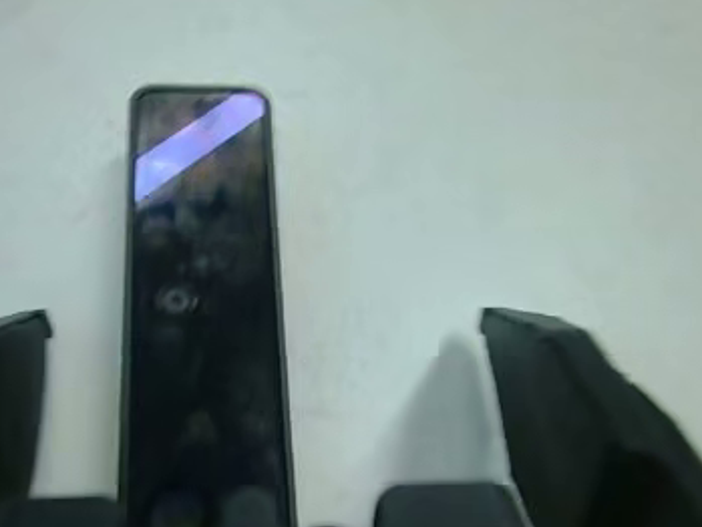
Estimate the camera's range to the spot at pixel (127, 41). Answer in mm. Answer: Maybe 135 millimetres.
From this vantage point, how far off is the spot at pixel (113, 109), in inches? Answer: Around 5.0 inches.
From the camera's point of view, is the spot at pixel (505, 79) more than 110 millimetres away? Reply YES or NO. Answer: YES
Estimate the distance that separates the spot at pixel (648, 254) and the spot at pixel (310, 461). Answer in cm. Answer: Looks like 8.3 centimetres.
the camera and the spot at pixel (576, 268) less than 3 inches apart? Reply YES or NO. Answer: NO
